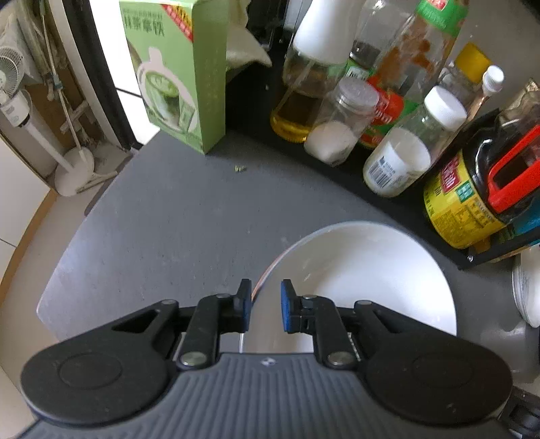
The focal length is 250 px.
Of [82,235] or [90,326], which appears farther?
[82,235]

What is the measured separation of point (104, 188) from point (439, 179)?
1.222 metres

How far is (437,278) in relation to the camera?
0.626 feet

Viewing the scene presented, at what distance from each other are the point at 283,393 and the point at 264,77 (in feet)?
1.124

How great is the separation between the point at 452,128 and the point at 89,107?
49.35 inches

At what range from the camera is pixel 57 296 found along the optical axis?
0.180m

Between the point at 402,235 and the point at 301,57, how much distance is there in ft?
0.582

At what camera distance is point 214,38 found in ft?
0.460

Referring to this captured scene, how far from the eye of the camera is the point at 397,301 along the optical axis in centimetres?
20.8

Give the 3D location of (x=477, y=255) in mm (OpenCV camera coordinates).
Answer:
(251, 37, 218)

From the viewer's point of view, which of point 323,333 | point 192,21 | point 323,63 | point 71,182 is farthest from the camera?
point 71,182

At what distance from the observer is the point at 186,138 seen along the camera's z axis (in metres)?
0.244

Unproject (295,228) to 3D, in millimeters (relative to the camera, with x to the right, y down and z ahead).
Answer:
(27, 4, 238)

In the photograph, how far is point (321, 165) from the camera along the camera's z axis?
0.809ft

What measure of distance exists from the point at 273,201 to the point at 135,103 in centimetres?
76.6

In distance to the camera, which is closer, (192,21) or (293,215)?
(192,21)

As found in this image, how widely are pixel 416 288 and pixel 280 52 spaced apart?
362 mm

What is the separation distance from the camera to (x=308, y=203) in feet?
0.816

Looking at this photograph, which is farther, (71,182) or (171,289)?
(71,182)

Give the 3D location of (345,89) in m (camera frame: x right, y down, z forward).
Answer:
(0.063, -0.110, 0.175)

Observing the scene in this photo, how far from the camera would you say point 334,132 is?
21.2cm

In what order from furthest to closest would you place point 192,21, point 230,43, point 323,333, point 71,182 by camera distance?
1. point 71,182
2. point 230,43
3. point 192,21
4. point 323,333

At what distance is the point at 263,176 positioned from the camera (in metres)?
0.252
